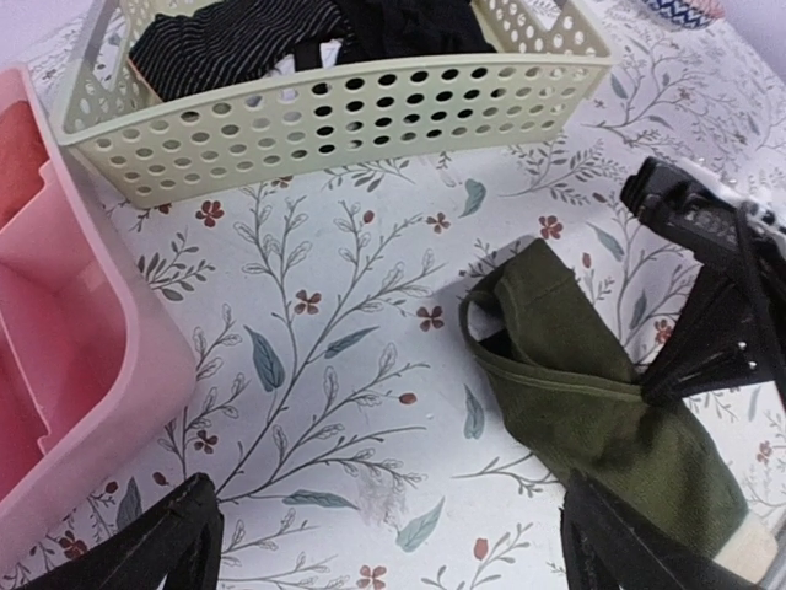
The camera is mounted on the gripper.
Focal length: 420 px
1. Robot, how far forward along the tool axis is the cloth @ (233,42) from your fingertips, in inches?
7.8
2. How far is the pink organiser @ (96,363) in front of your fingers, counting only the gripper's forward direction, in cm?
8.6
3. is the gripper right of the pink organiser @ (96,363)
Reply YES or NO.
YES
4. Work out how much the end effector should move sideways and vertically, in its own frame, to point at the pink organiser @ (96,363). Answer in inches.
left 6.2 and down 1.1
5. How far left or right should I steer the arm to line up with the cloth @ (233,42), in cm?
left 9.8
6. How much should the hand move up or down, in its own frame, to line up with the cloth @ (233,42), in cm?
up 13.2
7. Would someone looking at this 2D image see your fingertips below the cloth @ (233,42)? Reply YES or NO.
YES
